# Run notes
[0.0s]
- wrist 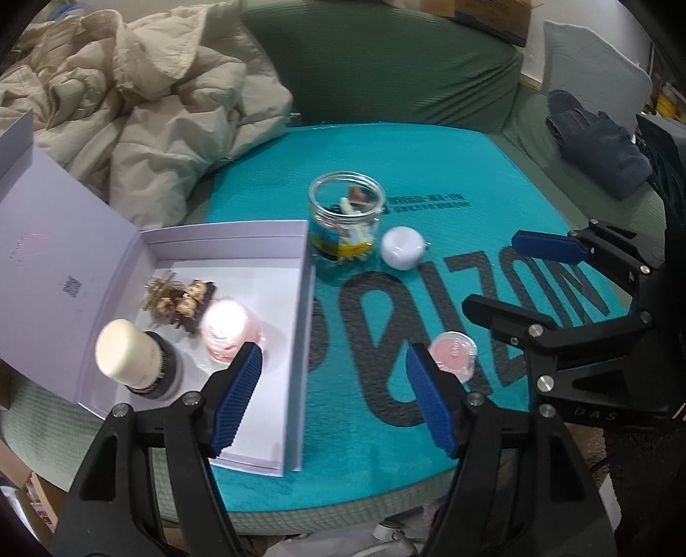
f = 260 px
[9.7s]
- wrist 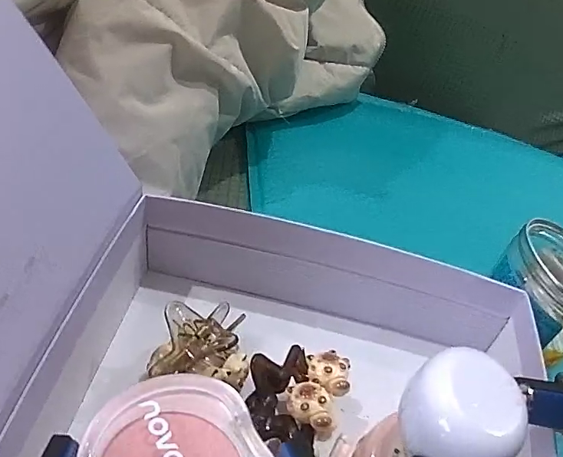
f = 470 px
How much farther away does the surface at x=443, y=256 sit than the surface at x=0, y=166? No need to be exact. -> By about 20 cm.
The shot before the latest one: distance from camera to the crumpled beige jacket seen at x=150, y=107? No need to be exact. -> I'd say 26 cm.
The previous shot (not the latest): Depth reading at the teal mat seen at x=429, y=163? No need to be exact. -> I'd estimate 44 cm.
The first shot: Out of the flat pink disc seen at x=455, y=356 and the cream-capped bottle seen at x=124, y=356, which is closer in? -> It looks like the cream-capped bottle is nearer.
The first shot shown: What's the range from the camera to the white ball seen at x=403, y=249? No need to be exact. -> 27 cm or so.
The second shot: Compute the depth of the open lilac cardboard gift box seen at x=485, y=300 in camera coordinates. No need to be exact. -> Estimated at 24 cm.
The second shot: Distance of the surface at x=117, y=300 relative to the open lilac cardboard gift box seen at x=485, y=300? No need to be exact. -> approx 20 cm
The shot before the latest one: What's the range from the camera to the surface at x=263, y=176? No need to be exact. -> 40 cm or so.
